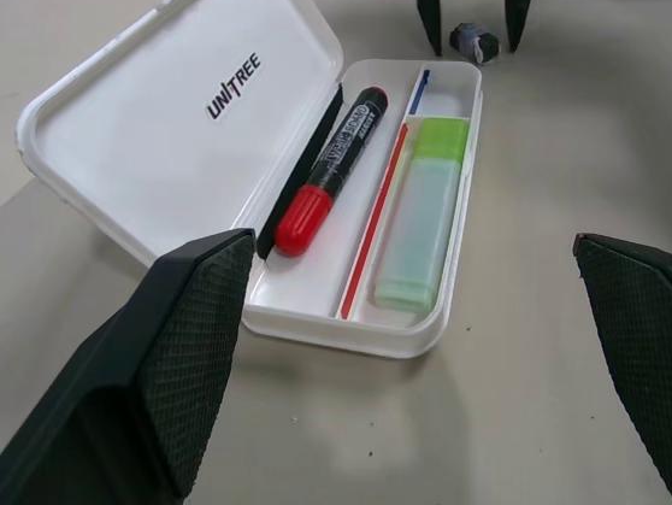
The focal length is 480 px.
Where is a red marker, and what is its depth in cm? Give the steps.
Location: (329, 175)
Endpoints: (316, 163), (345, 180)
Span in the image = sqrt((345 - 316)^2 + (180 - 163)^2) = 34 px
Real span: about 1.7 cm
Depth = focal length * real span / span in the image = 480 * 1.7 / 34 = 24.0 cm
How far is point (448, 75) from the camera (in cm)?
30.4
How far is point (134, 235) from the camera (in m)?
0.159
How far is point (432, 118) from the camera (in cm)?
25.7
